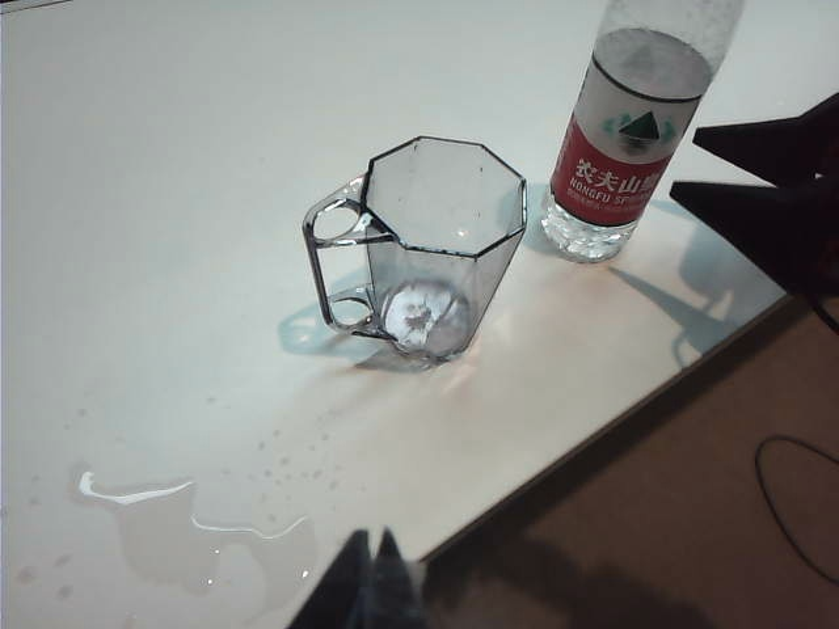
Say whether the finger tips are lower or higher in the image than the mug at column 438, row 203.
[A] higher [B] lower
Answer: B
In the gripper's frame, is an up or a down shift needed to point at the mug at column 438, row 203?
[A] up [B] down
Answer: B
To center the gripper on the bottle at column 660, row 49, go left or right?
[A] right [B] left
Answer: A
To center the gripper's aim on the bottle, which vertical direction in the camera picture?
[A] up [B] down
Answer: A
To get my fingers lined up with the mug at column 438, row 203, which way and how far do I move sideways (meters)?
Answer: Right 0.011 m
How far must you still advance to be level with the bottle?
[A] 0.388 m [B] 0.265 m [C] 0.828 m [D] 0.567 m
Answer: B
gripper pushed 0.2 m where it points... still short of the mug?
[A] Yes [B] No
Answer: A
